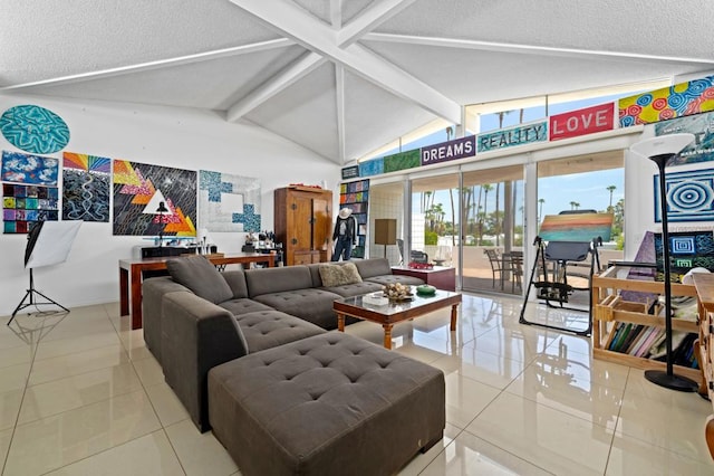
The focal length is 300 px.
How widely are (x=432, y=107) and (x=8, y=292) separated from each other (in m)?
6.47

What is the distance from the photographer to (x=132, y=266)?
3.38 meters

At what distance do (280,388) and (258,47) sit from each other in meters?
3.80

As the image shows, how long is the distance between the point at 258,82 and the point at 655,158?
4972 mm

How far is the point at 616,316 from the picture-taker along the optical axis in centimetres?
255

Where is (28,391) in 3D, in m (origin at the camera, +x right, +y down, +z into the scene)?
(-2.19, 1.02, 2.03)

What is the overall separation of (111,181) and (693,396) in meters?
6.68

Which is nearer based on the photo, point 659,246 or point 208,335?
point 208,335

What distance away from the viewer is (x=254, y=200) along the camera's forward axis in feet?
20.3

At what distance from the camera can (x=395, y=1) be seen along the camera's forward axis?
289cm

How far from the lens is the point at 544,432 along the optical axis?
165 centimetres

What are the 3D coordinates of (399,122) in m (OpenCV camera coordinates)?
(0.86, -2.31, 6.08)

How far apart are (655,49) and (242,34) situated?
4405 millimetres

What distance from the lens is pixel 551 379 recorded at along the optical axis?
89.1 inches

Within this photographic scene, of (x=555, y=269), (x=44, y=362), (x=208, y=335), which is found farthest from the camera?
(x=555, y=269)

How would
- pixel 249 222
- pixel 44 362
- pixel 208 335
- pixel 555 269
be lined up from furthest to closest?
pixel 249 222 → pixel 555 269 → pixel 44 362 → pixel 208 335

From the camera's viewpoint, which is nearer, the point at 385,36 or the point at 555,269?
the point at 385,36

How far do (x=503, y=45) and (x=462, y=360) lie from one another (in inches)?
136

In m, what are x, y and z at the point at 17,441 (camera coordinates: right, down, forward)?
(-1.74, 1.04, 1.56)

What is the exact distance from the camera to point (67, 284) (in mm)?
4242

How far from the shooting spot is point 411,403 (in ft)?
4.42

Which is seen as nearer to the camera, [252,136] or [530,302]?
[530,302]

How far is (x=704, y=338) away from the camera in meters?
1.92
